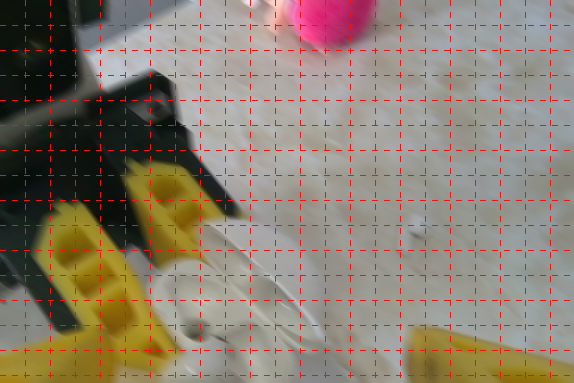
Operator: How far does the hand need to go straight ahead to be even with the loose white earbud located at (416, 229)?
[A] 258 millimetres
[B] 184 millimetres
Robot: B
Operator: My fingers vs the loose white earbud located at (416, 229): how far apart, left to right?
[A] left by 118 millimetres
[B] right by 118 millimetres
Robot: B
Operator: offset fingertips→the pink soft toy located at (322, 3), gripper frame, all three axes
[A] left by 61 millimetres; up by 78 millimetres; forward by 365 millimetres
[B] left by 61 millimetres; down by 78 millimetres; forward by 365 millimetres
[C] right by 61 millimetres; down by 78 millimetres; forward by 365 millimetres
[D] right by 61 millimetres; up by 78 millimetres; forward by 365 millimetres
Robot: D
